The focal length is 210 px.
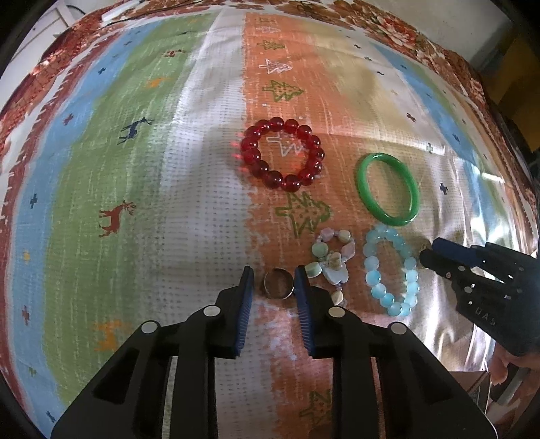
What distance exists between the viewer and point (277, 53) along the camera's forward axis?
219mm

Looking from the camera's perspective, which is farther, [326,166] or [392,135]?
[392,135]

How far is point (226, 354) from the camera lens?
63 mm

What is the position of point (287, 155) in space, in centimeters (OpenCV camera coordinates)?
(1.1, -5.4, 16.1)

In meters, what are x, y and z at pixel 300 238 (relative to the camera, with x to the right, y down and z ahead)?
(0.018, 0.011, 0.141)

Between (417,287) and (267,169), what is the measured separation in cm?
16.0

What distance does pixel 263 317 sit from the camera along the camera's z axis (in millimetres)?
117

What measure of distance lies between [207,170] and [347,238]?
0.370ft

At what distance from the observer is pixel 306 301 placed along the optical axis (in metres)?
0.088

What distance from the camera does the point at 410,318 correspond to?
5.25 inches

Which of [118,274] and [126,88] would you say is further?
[126,88]

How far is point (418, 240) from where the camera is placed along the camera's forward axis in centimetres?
16.0

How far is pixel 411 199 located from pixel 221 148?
7.18 inches

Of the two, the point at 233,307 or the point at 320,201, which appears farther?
the point at 320,201

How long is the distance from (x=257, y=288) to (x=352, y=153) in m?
0.145

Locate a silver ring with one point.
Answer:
[278,283]

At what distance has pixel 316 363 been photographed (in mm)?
113

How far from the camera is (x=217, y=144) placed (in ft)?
0.500
